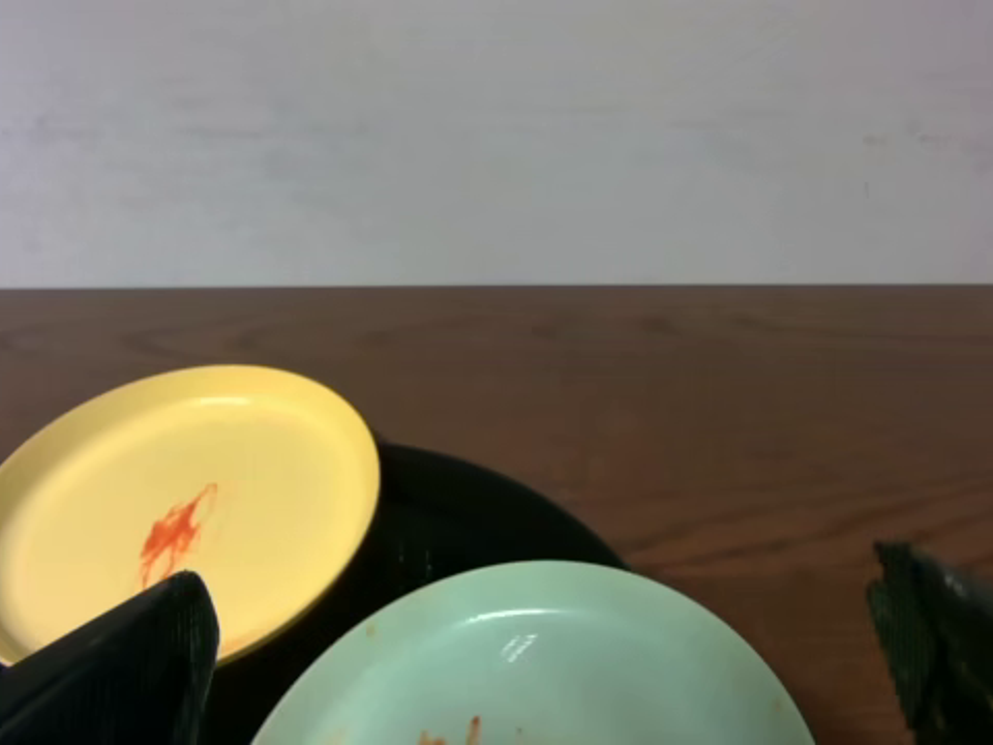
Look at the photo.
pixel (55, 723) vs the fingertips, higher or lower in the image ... lower
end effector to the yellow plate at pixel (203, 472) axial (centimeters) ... 21.8
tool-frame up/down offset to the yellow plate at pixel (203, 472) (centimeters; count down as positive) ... 12.0
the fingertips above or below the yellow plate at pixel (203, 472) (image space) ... below
